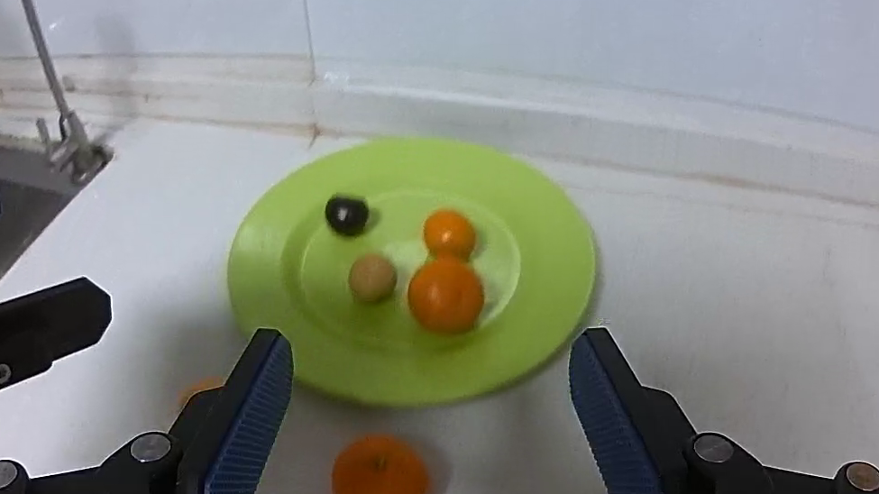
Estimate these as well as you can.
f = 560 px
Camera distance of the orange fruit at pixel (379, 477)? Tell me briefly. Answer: The distance between the lens and the orange fruit at pixel (379, 477) is 202 mm.
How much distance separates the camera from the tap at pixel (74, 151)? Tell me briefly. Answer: From the lens, the tap at pixel (74, 151) is about 432 mm away.
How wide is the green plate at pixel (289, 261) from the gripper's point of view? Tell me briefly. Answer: The green plate at pixel (289, 261) is approximately 213 mm in width.
